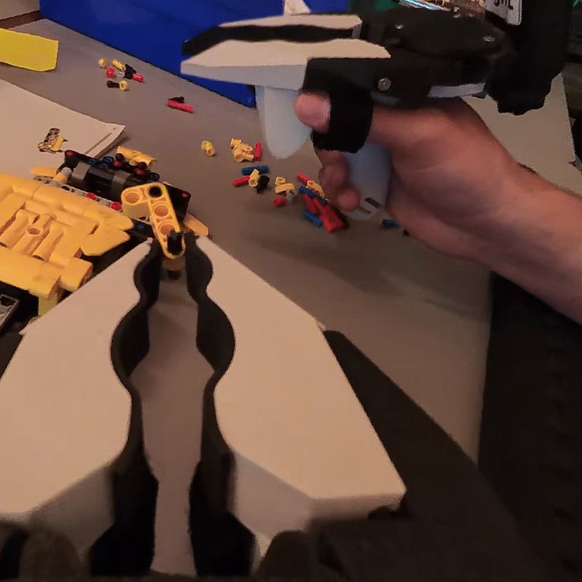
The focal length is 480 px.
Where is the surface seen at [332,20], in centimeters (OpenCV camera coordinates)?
(1.8, -15.3, 27.9)

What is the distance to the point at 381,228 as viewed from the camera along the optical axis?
1.287ft

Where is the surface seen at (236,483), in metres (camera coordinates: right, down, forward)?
(-0.009, 0.028, 0.071)

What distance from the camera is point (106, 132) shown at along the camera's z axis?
0.35 metres

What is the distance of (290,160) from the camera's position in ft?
1.38

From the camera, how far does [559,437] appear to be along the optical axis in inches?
10.62

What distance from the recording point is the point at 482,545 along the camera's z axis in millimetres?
68

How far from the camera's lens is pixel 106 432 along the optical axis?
0.07 m

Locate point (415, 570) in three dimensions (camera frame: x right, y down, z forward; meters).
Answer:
(0.013, 0.033, 0.063)

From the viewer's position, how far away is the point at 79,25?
0.47 metres

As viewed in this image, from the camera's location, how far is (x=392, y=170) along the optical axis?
1.000ft

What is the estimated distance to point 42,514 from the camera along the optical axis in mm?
58
